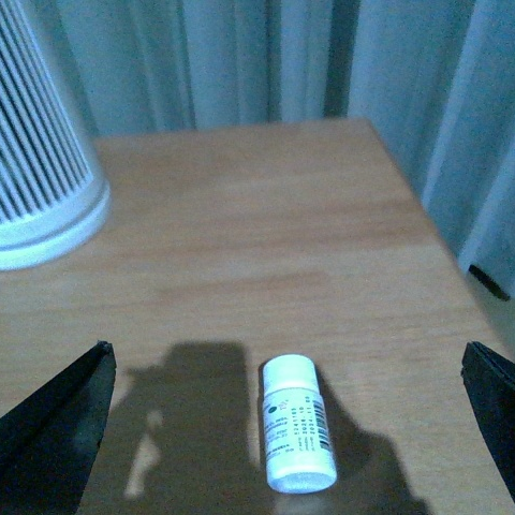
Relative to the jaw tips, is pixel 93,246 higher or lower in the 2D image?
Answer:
Higher.
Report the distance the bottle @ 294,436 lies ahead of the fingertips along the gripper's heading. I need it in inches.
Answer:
1.6 in.
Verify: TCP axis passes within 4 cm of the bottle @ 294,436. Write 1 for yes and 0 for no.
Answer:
0
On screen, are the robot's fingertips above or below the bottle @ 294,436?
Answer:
Above.
